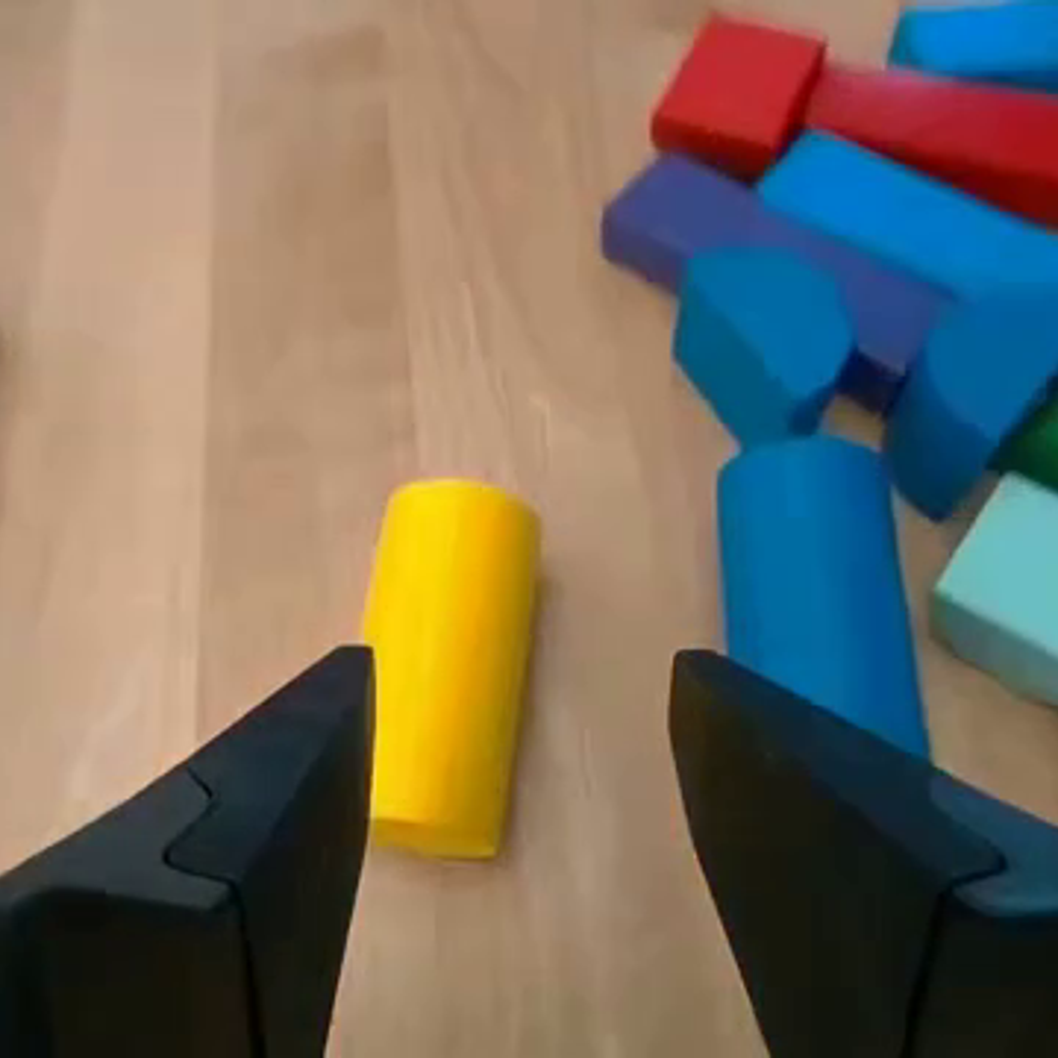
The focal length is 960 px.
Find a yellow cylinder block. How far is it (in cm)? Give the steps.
Pixel: (451, 700)
Endpoints: (421, 857), (468, 480)
Span in pixels = sqrt((468 - 421)**2 + (857 - 480)**2) = 380 px
True span ~ 6.6 cm
Depth = focal length * true span / span in pixels = 960 * 6.6 / 380 = 16.7 cm
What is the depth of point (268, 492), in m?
0.206
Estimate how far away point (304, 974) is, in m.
0.075
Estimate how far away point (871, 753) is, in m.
0.077
